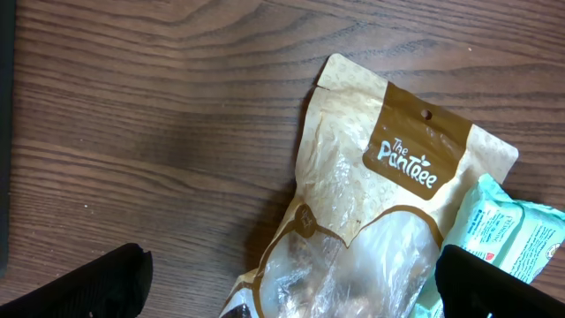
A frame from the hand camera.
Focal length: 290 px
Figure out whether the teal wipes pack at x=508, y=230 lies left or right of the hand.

right

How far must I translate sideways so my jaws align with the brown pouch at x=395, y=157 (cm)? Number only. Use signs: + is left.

-7.2

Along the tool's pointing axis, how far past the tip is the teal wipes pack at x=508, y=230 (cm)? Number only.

7.2

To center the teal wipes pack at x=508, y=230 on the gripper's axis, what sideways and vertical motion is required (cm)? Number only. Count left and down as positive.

(-14.5, 4.7)

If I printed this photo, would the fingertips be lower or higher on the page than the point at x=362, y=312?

higher

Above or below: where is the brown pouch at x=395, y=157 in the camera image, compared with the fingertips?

above

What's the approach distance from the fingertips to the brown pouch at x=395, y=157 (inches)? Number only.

3.7

